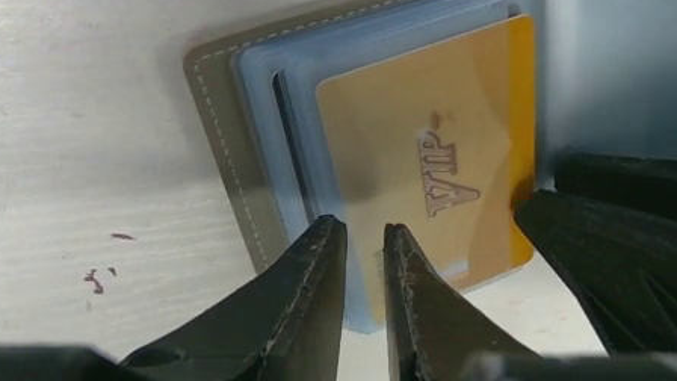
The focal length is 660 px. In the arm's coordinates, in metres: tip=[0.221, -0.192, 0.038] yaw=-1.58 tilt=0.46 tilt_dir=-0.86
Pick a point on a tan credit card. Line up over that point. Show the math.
Tan credit card: at (429, 112)
Spot straight below the gripper: (342, 195)
Gap right in the picture ≈ 0.022 m
Gap up in the picture ≈ 0.019 m
Picture right, in the arm's axes = (cos(yaw), sin(yaw)) = (cos(-1.58), sin(-1.58)) = (-0.009, -1.000)
Picture up, in the arm's axes = (-sin(yaw), cos(yaw)) = (1.000, -0.009)
Move = gap right × picture right + gap up × picture up = 0.022 × (-0.009, -1.000) + 0.019 × (1.000, -0.009) = (0.019, -0.022) m
Goal = tip + move = (0.221, -0.192) + (0.019, -0.022) = (0.240, -0.214) m
Length of the move = √(0.019² + (-0.022)²) = 0.029 m
Lined up already (within 0.02 m)? 0.029 ≥ 0.02, so no
